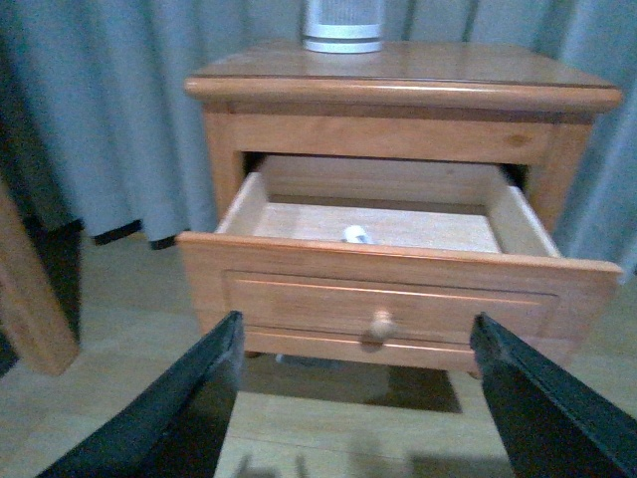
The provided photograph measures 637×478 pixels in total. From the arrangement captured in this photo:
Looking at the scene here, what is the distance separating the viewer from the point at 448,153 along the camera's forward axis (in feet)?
1.565

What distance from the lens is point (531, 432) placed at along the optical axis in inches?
3.02

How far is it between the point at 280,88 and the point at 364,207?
9.30 inches

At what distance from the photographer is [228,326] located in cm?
9.2

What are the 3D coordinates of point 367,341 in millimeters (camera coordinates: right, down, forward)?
(50, 97, 400)

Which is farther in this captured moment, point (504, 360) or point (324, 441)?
point (324, 441)

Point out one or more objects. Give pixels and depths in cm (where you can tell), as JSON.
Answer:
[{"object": "dark wooden post", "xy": [30, 300], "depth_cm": 62.5}, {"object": "bottle", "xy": [355, 236]}]

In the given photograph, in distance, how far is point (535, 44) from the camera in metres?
0.749

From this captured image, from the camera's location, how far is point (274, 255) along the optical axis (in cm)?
35.5

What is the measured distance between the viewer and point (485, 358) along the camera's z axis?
94 mm

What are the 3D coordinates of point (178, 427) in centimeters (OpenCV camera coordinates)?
(-2.3, 3.1, 6.6)

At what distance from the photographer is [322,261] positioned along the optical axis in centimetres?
35.3

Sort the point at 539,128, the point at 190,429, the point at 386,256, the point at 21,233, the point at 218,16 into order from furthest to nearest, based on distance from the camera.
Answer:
the point at 218,16 → the point at 21,233 → the point at 539,128 → the point at 386,256 → the point at 190,429

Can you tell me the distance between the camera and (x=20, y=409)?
641mm

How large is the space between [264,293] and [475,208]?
1.273 feet

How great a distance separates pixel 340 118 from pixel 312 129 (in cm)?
3.8

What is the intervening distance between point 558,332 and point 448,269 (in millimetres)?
132
